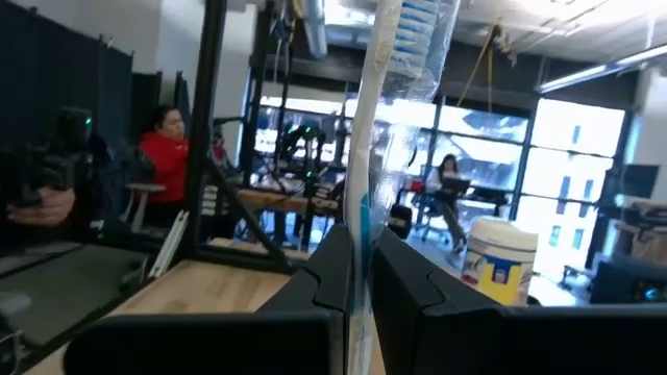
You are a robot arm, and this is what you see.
Question: What's the distance from my viewpoint to pixel (x=503, y=160)? Use metres.
Answer: 4.50

Question: How far away from the viewer does the wrapped toothbrush at (x=391, y=136) sit? Use metres. Write NOT_FOUND for anything that's not in the picture.
Answer: 0.11

